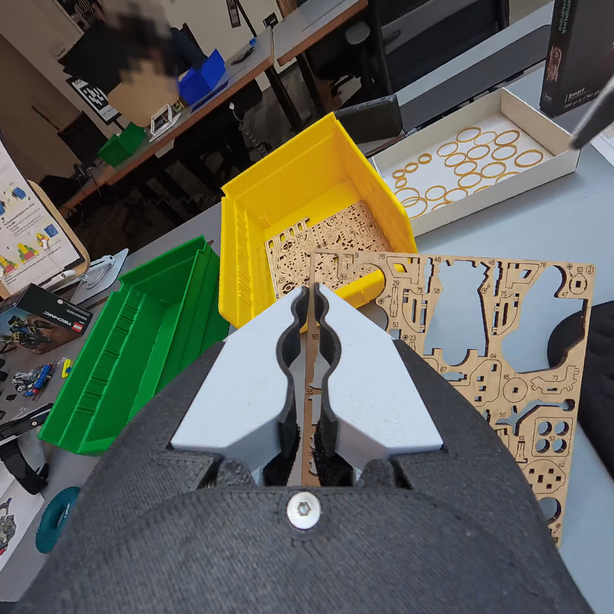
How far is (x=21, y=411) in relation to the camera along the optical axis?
2.172ft

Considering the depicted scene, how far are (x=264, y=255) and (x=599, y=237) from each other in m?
0.410

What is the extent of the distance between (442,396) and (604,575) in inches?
8.34

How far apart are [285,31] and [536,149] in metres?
1.855

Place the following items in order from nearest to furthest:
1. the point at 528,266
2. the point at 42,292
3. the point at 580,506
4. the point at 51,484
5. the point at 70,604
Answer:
the point at 70,604
the point at 528,266
the point at 580,506
the point at 51,484
the point at 42,292

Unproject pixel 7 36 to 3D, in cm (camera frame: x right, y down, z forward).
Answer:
(-347.6, -314.6, 344.4)

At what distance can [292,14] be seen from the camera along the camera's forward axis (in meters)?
1.724

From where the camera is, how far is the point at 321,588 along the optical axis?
0.133 feet

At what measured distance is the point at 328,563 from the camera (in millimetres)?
43

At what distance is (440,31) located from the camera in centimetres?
112.5

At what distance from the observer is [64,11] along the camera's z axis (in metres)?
3.293

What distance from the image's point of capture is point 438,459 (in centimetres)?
6.0

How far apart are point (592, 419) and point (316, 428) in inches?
7.50

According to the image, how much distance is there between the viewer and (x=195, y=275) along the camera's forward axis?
409 mm

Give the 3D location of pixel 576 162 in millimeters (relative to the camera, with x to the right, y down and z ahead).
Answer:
(284, -152, 295)

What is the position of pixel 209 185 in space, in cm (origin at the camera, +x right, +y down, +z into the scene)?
(-83.6, -104.2, 248.1)

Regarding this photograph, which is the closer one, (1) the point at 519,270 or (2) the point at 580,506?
(1) the point at 519,270

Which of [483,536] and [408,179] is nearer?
[483,536]

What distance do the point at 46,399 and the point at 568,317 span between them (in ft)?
2.997

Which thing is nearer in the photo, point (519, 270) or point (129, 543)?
point (129, 543)

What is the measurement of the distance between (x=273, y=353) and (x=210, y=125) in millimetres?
1900

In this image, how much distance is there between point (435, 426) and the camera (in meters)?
0.067

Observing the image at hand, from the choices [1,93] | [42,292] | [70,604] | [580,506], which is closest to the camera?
[70,604]
